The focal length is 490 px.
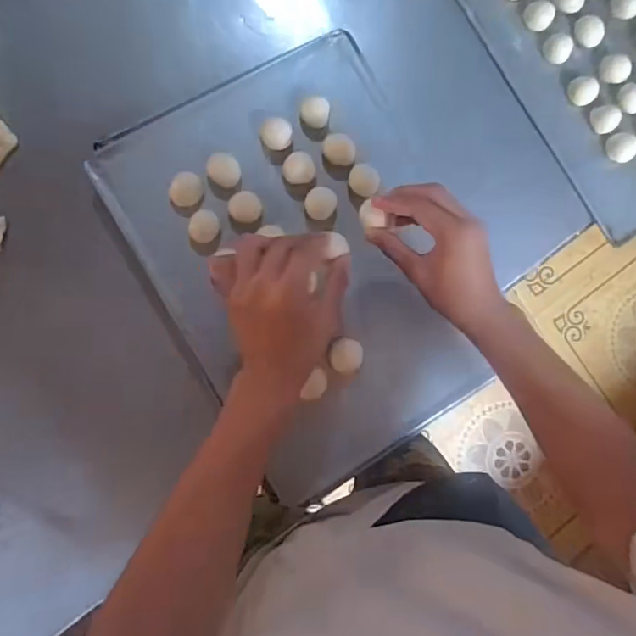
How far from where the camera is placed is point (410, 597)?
0.36 m

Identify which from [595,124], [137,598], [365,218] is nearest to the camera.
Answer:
[137,598]

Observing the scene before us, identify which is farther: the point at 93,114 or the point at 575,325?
the point at 575,325

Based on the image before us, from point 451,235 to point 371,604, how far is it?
28.6cm

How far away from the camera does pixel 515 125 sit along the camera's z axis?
621mm

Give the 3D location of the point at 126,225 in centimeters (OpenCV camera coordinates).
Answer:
(-20.9, -10.5, 54.9)

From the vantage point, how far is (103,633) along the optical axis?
14.52 inches

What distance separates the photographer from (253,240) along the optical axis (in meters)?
0.43

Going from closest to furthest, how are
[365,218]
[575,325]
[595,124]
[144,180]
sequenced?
[365,218], [144,180], [595,124], [575,325]

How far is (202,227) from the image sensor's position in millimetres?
542

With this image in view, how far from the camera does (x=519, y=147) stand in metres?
0.63

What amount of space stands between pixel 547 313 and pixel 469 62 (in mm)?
1043

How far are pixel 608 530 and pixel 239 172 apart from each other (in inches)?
19.12

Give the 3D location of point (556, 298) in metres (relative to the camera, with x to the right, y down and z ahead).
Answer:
(0.733, -0.066, 1.463)

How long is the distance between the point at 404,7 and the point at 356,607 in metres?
0.67

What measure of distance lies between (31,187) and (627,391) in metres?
1.60

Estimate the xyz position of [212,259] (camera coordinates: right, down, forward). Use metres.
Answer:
(-0.117, -0.070, 0.556)

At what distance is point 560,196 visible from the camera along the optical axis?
2.068 ft

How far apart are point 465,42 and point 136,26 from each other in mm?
417

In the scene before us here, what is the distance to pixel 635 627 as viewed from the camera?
10.83 inches

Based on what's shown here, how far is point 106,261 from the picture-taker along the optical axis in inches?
23.36

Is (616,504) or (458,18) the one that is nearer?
(616,504)
